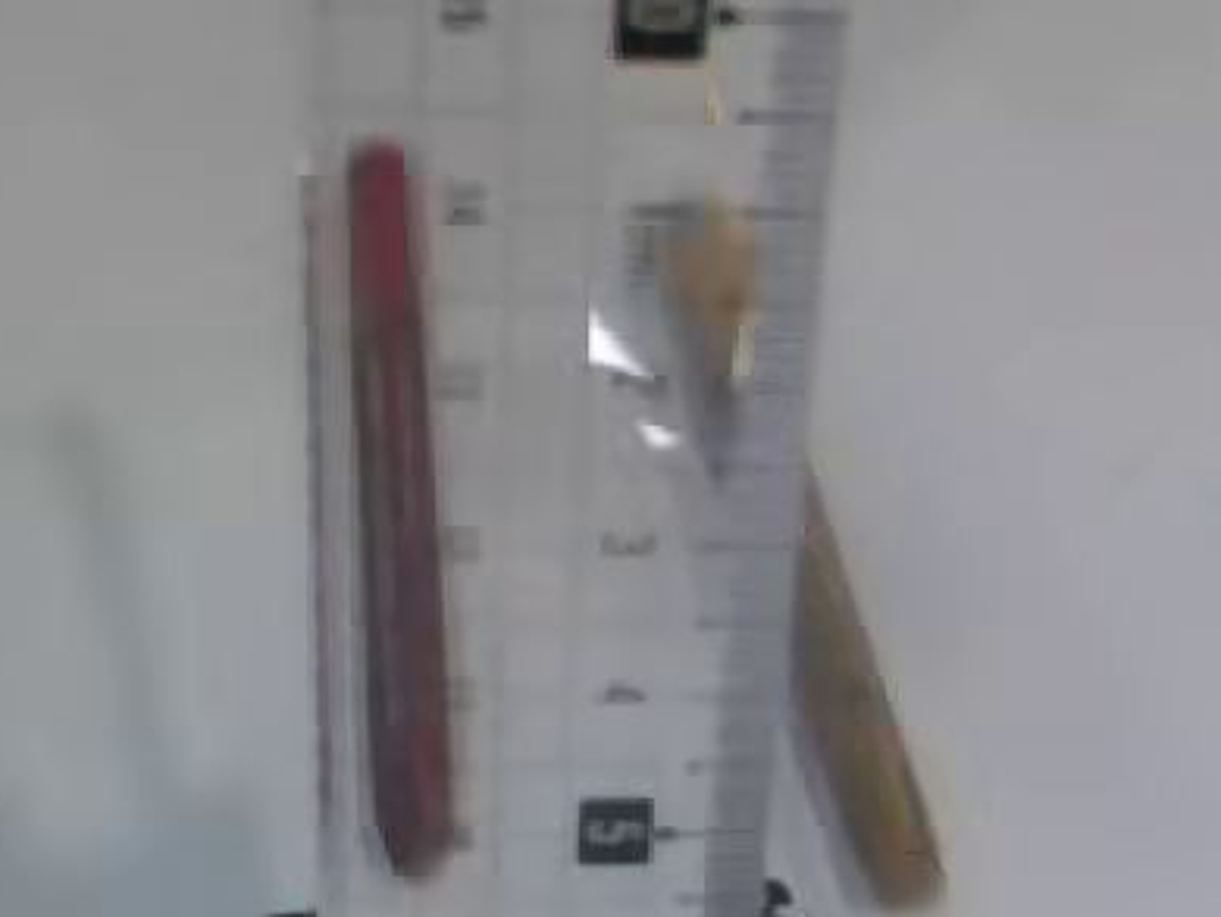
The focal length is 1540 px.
**Question:** How long do you think the red glue stick is?
**Answer:** Around 2.0 inches, longest side.

**Question:** How far are the ruler at (568,552) and the red glue stick at (396,552) from each other?
**Answer:** It's about 0.5 inches.

